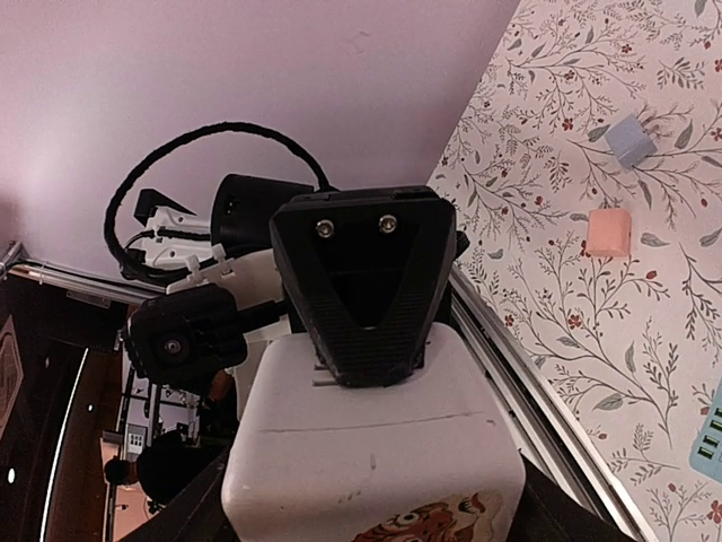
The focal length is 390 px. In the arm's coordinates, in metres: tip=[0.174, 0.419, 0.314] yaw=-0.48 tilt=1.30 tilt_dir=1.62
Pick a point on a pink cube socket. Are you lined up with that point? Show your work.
Pink cube socket: at (610, 225)
Going straight down, the gripper lands at: (689, 421)
Gap right in the image ≈ -0.007 m
Gap up in the image ≈ 0.189 m
Image right, in the arm's axes = (cos(yaw), sin(yaw)) = (cos(-0.48), sin(-0.48)) = (0.887, -0.462)
Image up, in the arm's axes = (-sin(yaw), cos(yaw)) = (0.462, 0.887)
Move = gap right × image right + gap up × image up = -0.007 × (0.887, -0.462) + 0.189 × (0.462, 0.887) = (0.081, 0.171) m
Target = tip + move = (0.174, 0.419) + (0.081, 0.171) = (0.255, 0.590) m
Distance to move = √(0.081² + 0.171²) = 0.189 m
Lined up (within 0.02 m)? 0.189 ≥ 0.02, so no
